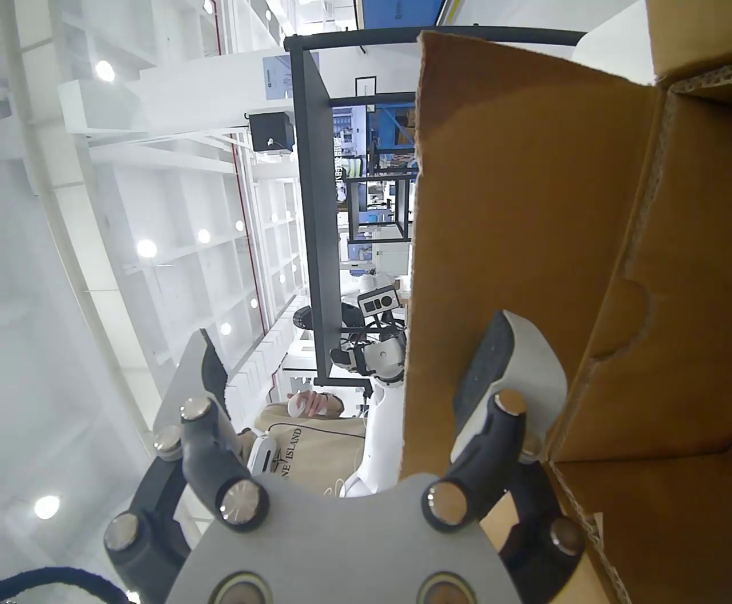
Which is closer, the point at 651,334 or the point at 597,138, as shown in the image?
the point at 597,138

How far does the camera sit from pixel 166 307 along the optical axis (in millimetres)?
3501

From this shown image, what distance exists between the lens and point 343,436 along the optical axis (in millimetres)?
900

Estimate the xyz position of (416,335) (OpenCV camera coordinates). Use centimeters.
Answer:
(2.8, 1.6, 13.2)

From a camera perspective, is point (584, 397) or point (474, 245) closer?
point (474, 245)

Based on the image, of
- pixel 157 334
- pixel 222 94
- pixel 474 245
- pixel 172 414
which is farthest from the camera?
pixel 157 334

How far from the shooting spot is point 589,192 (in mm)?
111

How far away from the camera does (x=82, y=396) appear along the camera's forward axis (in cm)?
279.0

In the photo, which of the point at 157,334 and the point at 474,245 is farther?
the point at 157,334

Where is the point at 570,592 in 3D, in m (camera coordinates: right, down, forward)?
(0.121, 0.161, 0.137)

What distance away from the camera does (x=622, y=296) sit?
130mm

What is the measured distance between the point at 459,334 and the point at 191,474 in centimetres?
11.3

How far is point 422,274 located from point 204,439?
0.10m

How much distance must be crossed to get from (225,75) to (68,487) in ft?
14.26

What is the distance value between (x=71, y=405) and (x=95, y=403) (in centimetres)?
25.1

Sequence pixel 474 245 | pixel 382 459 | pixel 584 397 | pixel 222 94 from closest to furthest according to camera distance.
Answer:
1. pixel 474 245
2. pixel 584 397
3. pixel 382 459
4. pixel 222 94

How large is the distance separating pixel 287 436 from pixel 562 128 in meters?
1.01

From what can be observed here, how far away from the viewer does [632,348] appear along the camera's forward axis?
5.63 inches

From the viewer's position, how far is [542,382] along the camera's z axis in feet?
0.25

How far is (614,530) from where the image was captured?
0.466ft

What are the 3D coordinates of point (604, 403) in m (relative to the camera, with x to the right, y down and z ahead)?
(0.153, 0.062, 0.161)

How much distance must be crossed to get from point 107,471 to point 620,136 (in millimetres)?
4617

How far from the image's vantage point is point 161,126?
265.7 centimetres
